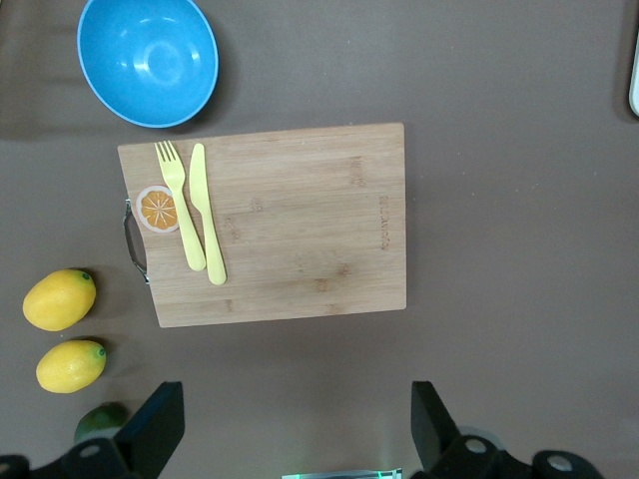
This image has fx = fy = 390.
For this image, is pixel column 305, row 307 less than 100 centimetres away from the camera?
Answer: yes
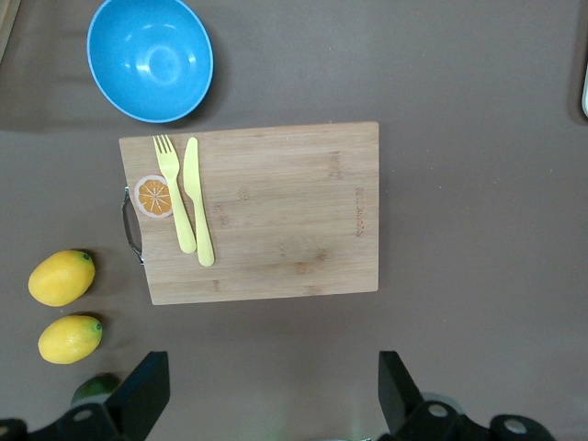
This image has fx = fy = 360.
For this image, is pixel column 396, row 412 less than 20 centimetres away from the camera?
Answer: yes
